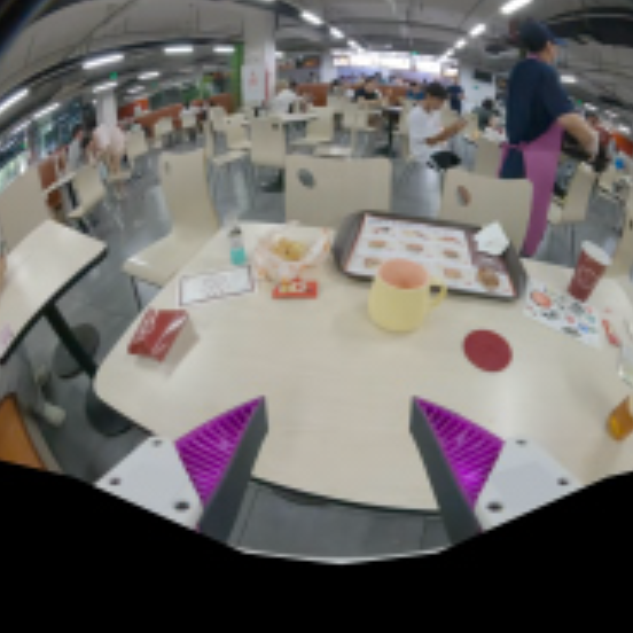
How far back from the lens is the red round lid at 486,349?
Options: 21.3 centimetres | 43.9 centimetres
43.9 centimetres
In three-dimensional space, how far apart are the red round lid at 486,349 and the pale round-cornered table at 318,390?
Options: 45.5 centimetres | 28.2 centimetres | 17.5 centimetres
28.2 centimetres
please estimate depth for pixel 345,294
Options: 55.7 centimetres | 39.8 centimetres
55.7 centimetres
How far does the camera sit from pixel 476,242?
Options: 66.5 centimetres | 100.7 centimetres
66.5 centimetres
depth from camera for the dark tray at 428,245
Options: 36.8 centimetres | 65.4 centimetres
65.4 centimetres
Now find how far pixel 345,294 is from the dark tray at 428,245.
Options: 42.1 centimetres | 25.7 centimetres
25.7 centimetres
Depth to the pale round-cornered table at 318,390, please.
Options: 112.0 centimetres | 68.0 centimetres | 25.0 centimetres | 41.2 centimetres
41.2 centimetres
